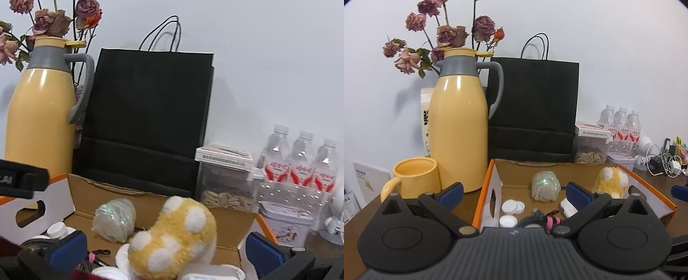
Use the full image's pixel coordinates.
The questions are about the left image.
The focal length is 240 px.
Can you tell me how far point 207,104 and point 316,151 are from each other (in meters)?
0.283

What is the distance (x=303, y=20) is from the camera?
497 mm

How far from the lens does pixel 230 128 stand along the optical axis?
0.547 meters

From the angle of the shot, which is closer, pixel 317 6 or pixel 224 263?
pixel 224 263

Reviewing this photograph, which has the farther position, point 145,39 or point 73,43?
point 145,39

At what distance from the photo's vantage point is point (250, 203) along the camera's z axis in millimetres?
414

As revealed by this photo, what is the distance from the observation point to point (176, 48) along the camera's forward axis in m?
0.566

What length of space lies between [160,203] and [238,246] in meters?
0.144

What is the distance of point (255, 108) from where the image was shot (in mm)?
534

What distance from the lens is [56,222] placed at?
12.13 inches

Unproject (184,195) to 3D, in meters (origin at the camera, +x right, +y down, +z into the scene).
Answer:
(0.023, 0.103, 0.450)

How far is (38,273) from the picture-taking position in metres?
0.062

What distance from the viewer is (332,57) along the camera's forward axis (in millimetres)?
486

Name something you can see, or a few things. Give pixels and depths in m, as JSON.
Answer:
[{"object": "box", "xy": [247, 223], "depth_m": 0.350}]

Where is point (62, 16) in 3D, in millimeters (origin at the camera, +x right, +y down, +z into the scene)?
(-214, -258, 415)

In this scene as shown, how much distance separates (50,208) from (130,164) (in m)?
0.192

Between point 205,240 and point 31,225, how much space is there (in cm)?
22.7
